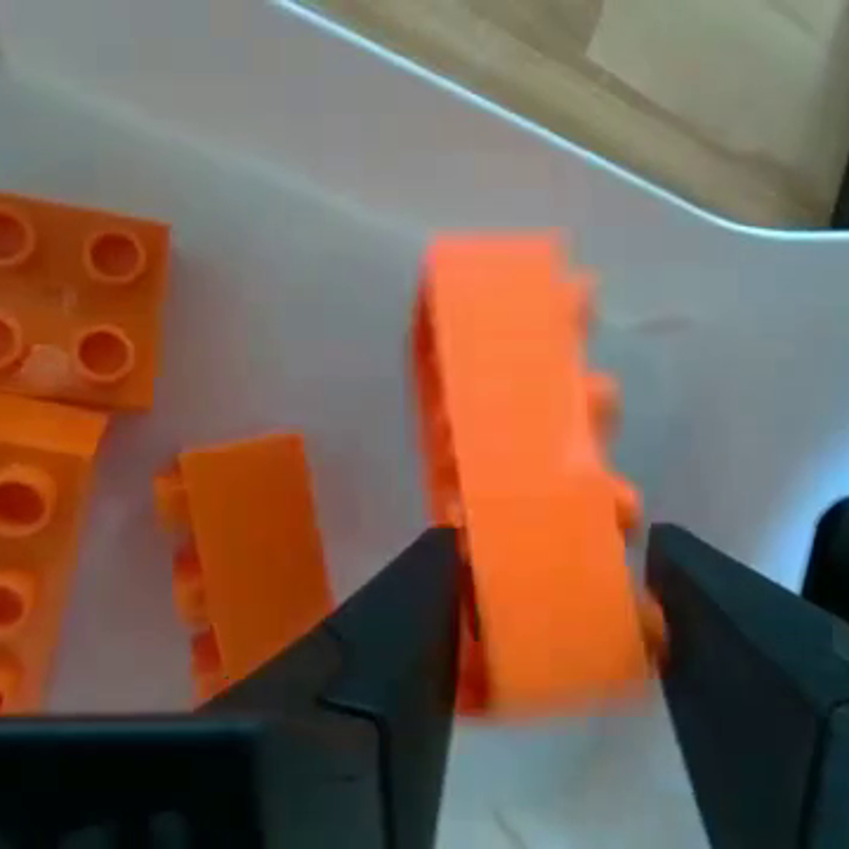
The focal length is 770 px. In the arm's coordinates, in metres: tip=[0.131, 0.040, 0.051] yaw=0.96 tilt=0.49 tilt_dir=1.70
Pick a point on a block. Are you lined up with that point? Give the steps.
Block: pixel (529, 496)
Spot straight below the gripper: (561, 558)
Offset right in the image ≈ -0.010 m
Offset up in the image ≈ 0.010 m
Image right, in the arm's axes = (cos(yaw), sin(yaw)) = (cos(0.96), sin(0.96)) = (0.574, 0.819)
Image up, in the arm's axes = (-sin(yaw), cos(yaw)) = (-0.819, 0.574)
Move = offset right × image right + offset up × image up = -0.010 × (0.574, 0.819) + 0.010 × (-0.819, 0.574) = (-0.014, -0.002) m
New position = tip + move = (0.131, 0.040) + (-0.014, -0.002) = (0.117, 0.038) m
Length of the move = √((-0.014)² + (-0.002)²) = 0.014 m
Lined up (within 0.02 m)? 0.014 < 0.02, so yes
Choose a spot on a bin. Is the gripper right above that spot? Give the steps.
Bin: pixel (758, 331)
Spot straight below the gripper: (561, 558)
Offset right in the image ≈ 0.068 m
Offset up in the image ≈ 0.038 m
Image right, in the arm's axes = (cos(yaw), sin(yaw)) = (cos(0.96), sin(0.96)) = (0.574, 0.819)
Image up, in the arm's axes = (-sin(yaw), cos(yaw)) = (-0.819, 0.574)
Move = offset right × image right + offset up × image up = 0.068 × (0.574, 0.819) + 0.038 × (-0.819, 0.574) = (0.008, 0.078) m
New position = tip + move = (0.131, 0.040) + (0.008, 0.078) = (0.139, 0.118) m
Length of the move = √(0.008² + 0.078²) = 0.078 m
Lined up (within 0.02 m)? 0.078 ≥ 0.02, so no
